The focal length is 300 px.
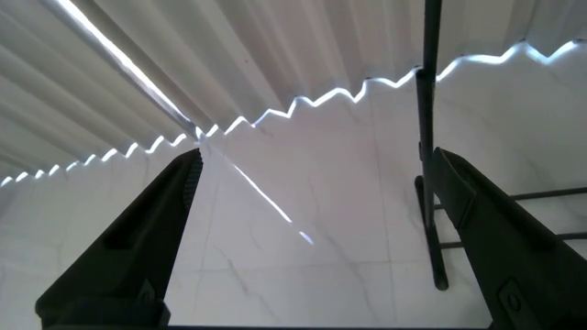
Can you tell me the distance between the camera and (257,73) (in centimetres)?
124.5

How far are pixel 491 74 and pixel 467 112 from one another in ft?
0.689

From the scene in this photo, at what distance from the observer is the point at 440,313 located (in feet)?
2.948

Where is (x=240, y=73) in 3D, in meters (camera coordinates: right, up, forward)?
(-0.211, 0.398, 1.269)

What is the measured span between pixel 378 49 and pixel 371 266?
0.842 metres

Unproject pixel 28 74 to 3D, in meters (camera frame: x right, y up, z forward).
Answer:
(-1.116, 0.396, 1.260)

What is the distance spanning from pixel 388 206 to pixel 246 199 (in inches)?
23.65

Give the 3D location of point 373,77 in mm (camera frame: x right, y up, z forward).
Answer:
(380, 408, 1350)

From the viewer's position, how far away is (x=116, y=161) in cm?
173.6

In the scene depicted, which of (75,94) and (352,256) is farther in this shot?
(75,94)

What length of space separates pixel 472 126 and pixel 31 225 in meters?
2.381

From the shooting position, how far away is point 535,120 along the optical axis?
1069mm

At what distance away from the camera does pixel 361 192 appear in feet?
3.784

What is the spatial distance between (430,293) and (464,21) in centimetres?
98.3

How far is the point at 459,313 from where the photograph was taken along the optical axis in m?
0.882

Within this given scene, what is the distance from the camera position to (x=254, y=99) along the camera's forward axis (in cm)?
140.5

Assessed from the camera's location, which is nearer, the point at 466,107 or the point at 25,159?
the point at 466,107

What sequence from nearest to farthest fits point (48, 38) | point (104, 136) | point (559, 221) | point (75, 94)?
point (559, 221), point (48, 38), point (75, 94), point (104, 136)

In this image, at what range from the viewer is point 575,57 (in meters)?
1.129

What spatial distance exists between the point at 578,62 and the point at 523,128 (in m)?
0.359

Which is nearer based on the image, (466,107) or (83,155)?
(466,107)

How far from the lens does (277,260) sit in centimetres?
114.6

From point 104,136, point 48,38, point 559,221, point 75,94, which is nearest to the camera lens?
point 559,221
